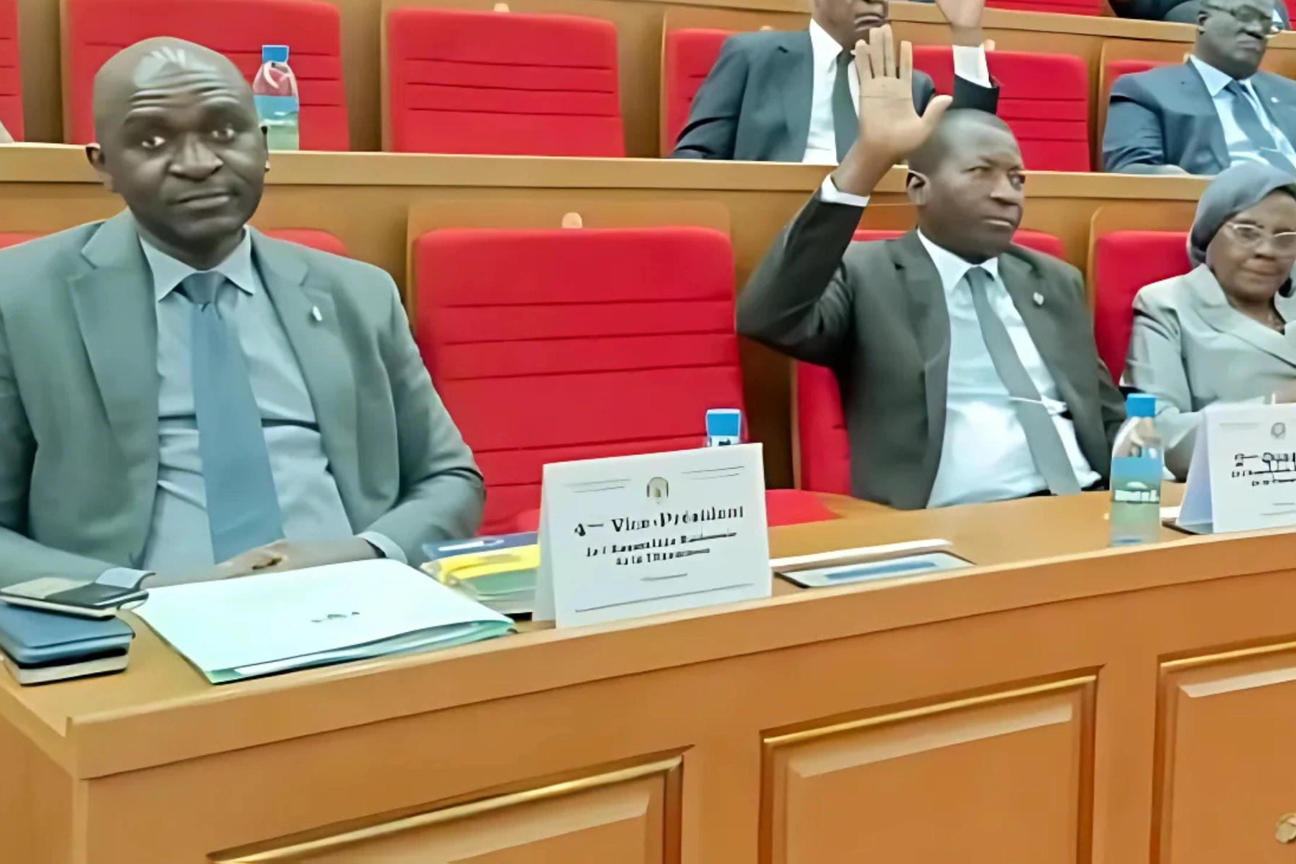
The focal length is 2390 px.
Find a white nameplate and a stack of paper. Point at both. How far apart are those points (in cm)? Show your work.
White nameplate: pixel (650, 535), depth ≈ 267.5 cm
Stack of paper: pixel (313, 618), depth ≈ 260.2 cm
Difference across the image ≈ 37.4 cm
Depth difference = 267.5 − 260.2 = 7.3 cm
Total distance = √(difference across the image² + depth difference²) = √(37.4² + 7.3²) = 38.1 cm
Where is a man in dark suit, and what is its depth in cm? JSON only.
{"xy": [937, 314], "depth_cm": 404.0}
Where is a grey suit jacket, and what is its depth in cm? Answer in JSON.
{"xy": [913, 342], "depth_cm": 399.8}
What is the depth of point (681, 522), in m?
2.70
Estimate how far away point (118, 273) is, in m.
3.23
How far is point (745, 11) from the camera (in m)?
5.67
